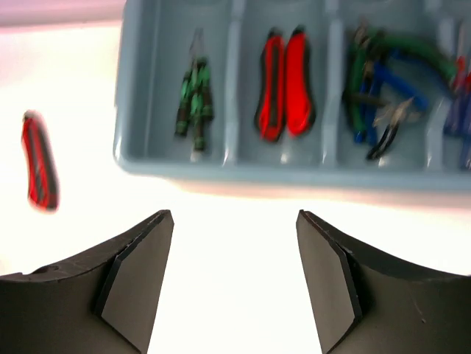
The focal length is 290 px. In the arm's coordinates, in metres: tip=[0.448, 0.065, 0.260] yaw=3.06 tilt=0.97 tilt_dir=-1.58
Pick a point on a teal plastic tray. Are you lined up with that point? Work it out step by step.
Teal plastic tray: pixel (322, 158)
Where the gripper would land if it went straight down: (255, 211)
Error right in the picture ≈ 0.083 m
Error up in the picture ≈ 0.063 m
Picture right, in the arm's axes = (cos(yaw), sin(yaw)) = (cos(3.06), sin(3.06)) = (-0.997, 0.082)
Picture up, in the arm's axes = (-sin(yaw), cos(yaw)) = (-0.082, -0.997)
Move = error right × picture right + error up × picture up = 0.083 × (-0.997, 0.082) + 0.063 × (-0.082, -0.997) = (-0.088, -0.056) m
Target = tip + move = (0.448, 0.065) + (-0.088, -0.056) = (0.360, 0.009) m
Length of the move = √((-0.088)² + (-0.056)²) = 0.104 m
Lined up (within 0.02 m)? 0.104 ≥ 0.02, so no
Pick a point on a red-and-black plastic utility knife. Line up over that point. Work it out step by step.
Red-and-black plastic utility knife: pixel (299, 106)
Where the gripper would land if it went straight down: (255, 211)
Error right in the picture ≈ 0.060 m
Error up in the picture ≈ 0.133 m
Picture right, in the arm's axes = (cos(yaw), sin(yaw)) = (cos(3.06), sin(3.06)) = (-0.997, 0.082)
Picture up, in the arm's axes = (-sin(yaw), cos(yaw)) = (-0.082, -0.997)
Move = error right × picture right + error up × picture up = 0.060 × (-0.997, 0.082) + 0.133 × (-0.082, -0.997) = (-0.071, -0.128) m
Target = tip + move = (0.448, 0.065) + (-0.071, -0.128) = (0.377, -0.063) m
Length of the move = √((-0.071)² + (-0.128)²) = 0.146 m
Lined up before the move (within 0.02 m)? 0.146 ≥ 0.02, so no
